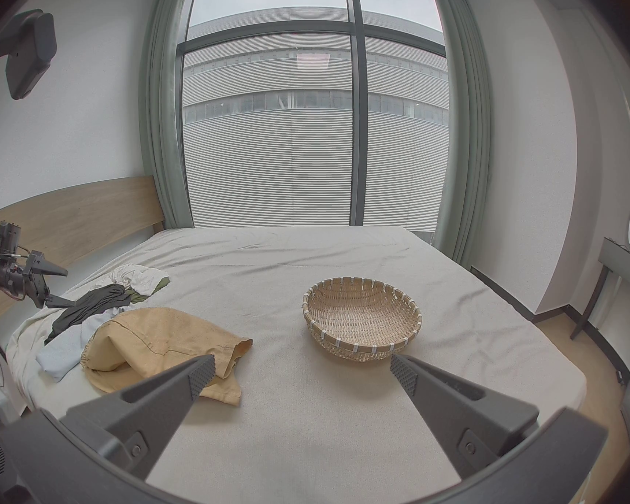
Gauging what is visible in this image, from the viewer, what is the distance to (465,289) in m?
0.594

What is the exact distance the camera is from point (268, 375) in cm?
32.0

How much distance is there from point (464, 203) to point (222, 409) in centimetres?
179.2

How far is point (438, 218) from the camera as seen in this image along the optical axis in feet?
4.497

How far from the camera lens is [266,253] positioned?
2.906ft

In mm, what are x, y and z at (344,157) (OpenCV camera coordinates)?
(230, -721, 1371)

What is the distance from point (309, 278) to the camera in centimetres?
67.0

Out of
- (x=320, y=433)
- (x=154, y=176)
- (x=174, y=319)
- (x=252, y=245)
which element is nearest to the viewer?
(x=320, y=433)

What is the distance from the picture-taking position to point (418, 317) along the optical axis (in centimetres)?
36.4

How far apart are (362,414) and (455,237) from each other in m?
1.564

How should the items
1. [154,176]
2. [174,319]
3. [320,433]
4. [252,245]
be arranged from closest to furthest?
1. [320,433]
2. [174,319]
3. [252,245]
4. [154,176]

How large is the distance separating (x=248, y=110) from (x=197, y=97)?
0.479m

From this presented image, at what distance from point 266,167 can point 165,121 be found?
88.2cm

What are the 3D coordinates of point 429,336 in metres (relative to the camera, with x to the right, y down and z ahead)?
(0.284, 0.203, 0.405)

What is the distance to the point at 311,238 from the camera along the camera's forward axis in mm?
1112

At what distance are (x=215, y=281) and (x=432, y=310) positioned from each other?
0.731m

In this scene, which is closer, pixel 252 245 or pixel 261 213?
pixel 252 245

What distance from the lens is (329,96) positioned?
1.200 meters

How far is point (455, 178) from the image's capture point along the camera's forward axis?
1192 mm

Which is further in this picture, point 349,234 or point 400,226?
point 400,226

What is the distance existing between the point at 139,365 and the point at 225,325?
230 mm

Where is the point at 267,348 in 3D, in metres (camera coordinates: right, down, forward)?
(-0.103, 0.213, 0.381)

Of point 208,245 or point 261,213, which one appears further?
point 261,213
